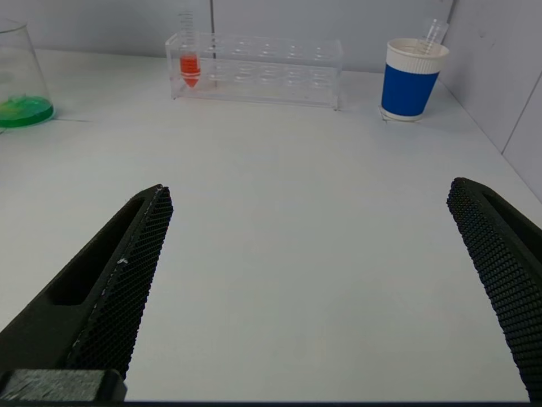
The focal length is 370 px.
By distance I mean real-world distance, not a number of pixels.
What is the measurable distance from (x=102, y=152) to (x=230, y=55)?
0.353m

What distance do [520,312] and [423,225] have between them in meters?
0.257

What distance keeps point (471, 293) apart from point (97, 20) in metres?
0.704

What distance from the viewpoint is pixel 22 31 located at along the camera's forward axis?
40.3cm

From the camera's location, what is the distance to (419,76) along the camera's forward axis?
1.486 feet

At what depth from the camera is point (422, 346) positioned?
232mm

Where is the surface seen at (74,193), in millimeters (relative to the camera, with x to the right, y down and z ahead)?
(-183, -10, 347)

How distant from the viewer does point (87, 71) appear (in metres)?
0.600

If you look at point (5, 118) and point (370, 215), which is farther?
point (5, 118)

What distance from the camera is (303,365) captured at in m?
0.221

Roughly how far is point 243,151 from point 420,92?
246 mm

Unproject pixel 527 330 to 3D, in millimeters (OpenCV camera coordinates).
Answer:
(58, 29, 80)

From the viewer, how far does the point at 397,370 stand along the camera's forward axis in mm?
219

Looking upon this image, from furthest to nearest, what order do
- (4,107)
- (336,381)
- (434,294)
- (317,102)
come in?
(317,102) → (4,107) → (434,294) → (336,381)

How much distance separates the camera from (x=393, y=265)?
0.288m

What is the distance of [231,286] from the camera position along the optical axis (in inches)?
10.52

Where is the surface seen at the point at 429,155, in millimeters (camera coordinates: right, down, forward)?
(187, -56, 428)

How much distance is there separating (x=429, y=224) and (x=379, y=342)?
14.0cm

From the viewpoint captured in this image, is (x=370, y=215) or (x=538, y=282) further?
(x=370, y=215)

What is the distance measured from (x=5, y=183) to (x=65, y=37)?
435mm

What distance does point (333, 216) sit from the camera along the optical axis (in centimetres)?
33.3

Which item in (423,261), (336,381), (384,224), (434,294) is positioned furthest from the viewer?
(384,224)

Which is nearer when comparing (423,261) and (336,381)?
(336,381)
